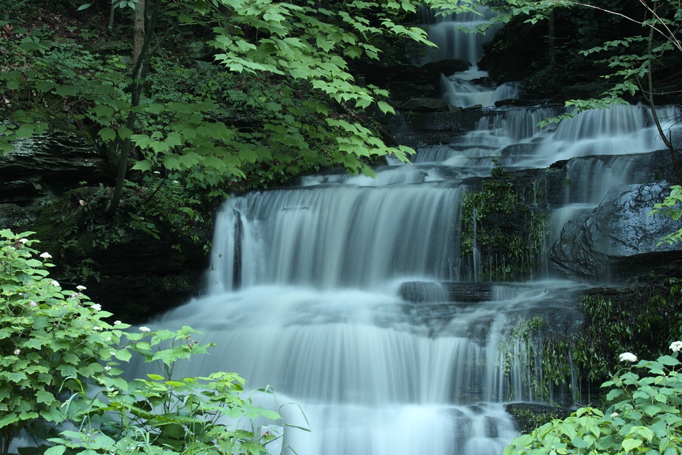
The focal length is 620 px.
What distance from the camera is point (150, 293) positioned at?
8.59 m

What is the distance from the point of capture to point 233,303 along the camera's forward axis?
8591 mm

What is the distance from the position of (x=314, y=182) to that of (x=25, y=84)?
499 centimetres

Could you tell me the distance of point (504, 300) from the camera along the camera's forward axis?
23.9ft

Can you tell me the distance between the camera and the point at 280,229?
936 cm

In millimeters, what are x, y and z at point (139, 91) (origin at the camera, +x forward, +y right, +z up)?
(6004, -1928, 1302)

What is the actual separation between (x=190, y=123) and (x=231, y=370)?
119 inches

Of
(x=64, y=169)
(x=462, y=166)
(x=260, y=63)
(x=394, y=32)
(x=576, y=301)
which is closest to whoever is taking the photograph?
(x=260, y=63)

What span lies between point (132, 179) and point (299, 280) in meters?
2.84

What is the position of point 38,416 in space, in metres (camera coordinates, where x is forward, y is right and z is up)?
(3.10, -1.50, -0.94)

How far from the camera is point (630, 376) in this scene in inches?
129

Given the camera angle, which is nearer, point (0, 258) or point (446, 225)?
point (0, 258)

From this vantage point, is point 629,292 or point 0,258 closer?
point 0,258

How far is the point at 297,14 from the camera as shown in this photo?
5.05 meters

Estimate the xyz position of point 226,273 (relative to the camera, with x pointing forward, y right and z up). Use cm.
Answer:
(911, -167, -67)

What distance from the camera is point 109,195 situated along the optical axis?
829cm

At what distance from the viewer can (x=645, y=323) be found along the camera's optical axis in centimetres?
611

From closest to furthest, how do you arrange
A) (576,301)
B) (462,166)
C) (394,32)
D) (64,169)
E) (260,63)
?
(260,63)
(394,32)
(576,301)
(64,169)
(462,166)

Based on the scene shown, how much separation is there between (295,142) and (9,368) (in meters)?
3.33

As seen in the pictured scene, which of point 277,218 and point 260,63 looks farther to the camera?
point 277,218

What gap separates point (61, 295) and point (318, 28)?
3112 millimetres

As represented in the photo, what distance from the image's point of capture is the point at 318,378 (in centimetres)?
645

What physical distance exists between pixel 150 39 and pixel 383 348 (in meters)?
3.79
